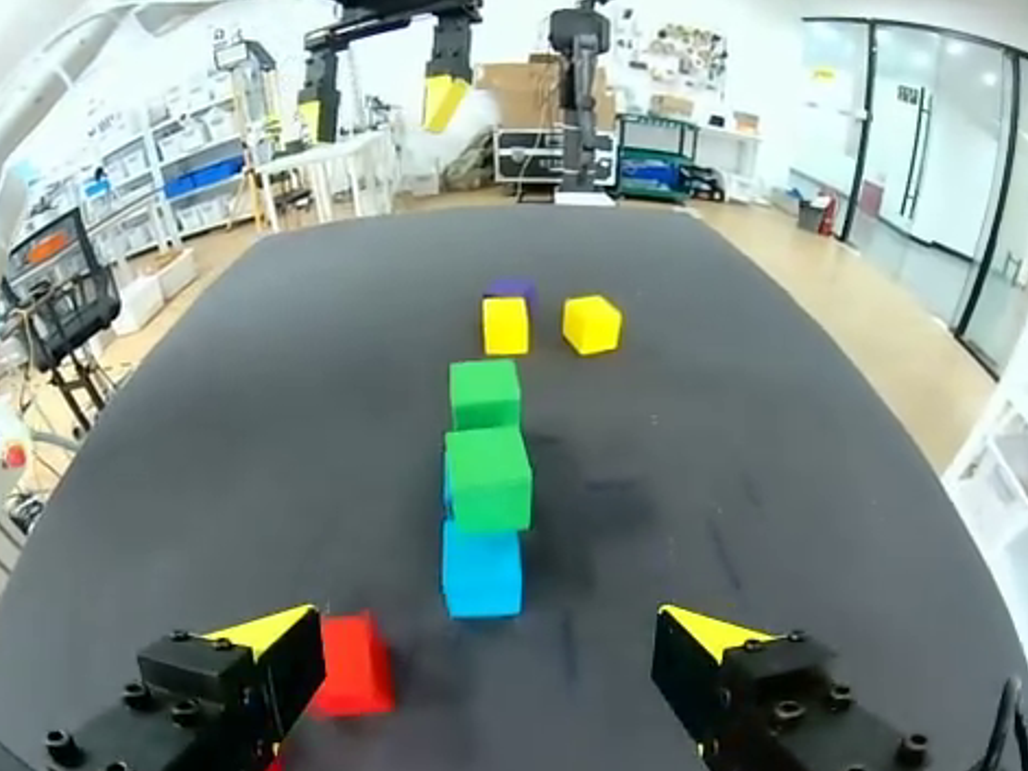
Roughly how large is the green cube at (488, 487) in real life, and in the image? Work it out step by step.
Real size ≈ 3.9 cm
Opposite edges: (488, 429), (488, 531)
Size in pixels = 531 - 429 = 102 px
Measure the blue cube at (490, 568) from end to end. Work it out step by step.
Real size ≈ 3.0 cm
Opposite edges: (441, 568), (520, 568)
Size in pixels = 520 - 441 = 79 px
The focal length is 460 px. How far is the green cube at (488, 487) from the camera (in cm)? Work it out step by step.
Depth = focal length · real size / size in pixels = 460 · 3.9 / 102 = 17.6 cm
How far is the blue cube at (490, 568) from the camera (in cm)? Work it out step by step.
Depth = focal length · real size / size in pixels = 460 · 3.0 / 79 = 17.5 cm
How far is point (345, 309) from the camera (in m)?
0.39
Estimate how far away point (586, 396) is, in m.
0.29
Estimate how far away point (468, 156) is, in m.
3.32
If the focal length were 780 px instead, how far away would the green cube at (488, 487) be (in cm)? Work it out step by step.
Depth = focal length · real size / size in pixels = 780 · 3.9 / 102 = 29.8 cm
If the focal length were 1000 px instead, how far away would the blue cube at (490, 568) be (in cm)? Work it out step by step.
Depth = focal length · real size / size in pixels = 1000 · 3.0 / 79 = 38.0 cm
